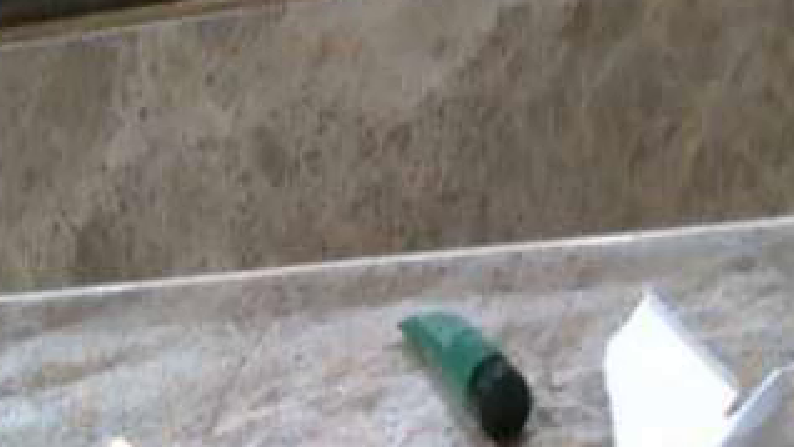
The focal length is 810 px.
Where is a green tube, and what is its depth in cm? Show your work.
Pixel: (468, 370)
Edges: (447, 392), (498, 348)
Apparent span = sqrt((498 - 447)^2 + (392 - 348)^2) = 67 px
Physical span ≈ 2.9 cm
Depth = focal length * physical span / apparent span = 810 * 2.9 / 67 = 35.1 cm
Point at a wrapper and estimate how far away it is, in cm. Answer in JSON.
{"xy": [667, 430], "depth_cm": 29.6}
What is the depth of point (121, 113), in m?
0.493
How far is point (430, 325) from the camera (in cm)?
38.9
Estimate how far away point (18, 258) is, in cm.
52.5
